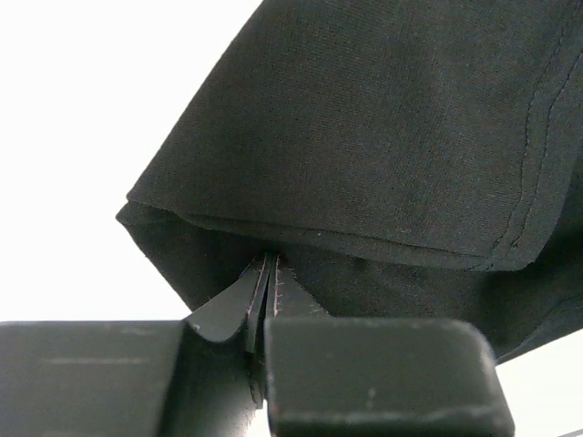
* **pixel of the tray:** no tray in this image
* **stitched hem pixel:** [526, 173]
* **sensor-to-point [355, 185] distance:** 5 in
